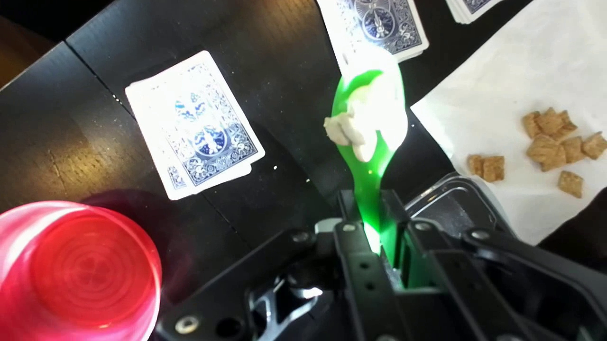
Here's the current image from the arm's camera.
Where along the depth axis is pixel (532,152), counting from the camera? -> Approx. 290 mm
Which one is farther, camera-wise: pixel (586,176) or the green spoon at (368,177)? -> Pixel (586,176)
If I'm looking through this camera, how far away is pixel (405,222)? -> Approx. 133 mm
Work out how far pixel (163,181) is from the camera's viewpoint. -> Approx. 263 mm
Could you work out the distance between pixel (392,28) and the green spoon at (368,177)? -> Approx. 160 mm
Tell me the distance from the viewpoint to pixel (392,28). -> Approx. 262 mm
